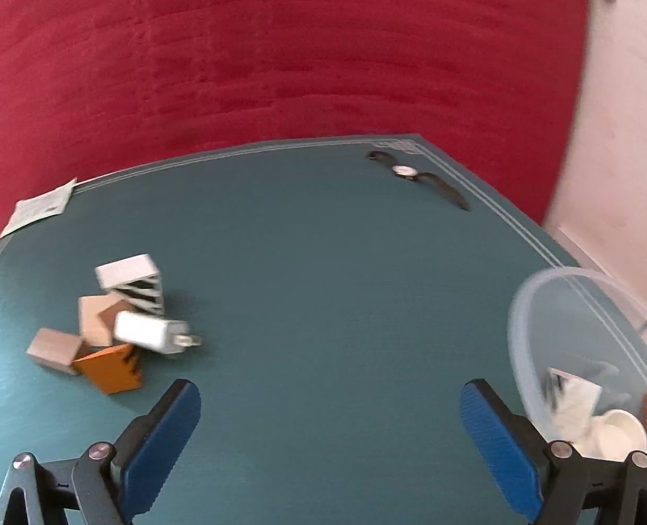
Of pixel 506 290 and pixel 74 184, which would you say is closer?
pixel 506 290

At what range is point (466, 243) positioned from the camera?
31.1 centimetres

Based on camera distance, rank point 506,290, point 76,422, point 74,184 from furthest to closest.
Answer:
point 74,184 → point 506,290 → point 76,422

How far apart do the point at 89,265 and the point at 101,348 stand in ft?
0.403

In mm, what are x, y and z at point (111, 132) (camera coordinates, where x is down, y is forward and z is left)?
(-227, 435, 356)

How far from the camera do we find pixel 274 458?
0.154 meters

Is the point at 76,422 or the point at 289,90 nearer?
the point at 76,422

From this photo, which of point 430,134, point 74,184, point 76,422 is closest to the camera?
point 76,422

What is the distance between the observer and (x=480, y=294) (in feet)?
0.837

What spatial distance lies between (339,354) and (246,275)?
106 mm

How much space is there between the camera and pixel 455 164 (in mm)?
477

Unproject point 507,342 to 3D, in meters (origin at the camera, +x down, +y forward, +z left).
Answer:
(0.059, 0.216, -0.141)

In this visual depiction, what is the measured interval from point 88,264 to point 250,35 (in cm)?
40.6

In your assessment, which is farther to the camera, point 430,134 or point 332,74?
point 430,134

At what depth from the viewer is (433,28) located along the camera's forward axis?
457mm

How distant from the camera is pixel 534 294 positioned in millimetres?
209

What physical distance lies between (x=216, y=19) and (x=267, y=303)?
455 mm

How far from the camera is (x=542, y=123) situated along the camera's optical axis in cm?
61.8

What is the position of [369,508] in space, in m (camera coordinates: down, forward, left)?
(0.126, 0.131, -0.023)

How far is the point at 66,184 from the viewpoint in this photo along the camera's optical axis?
0.422 meters

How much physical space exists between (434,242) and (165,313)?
252 millimetres

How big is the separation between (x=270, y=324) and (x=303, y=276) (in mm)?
56

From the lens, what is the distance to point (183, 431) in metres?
0.089
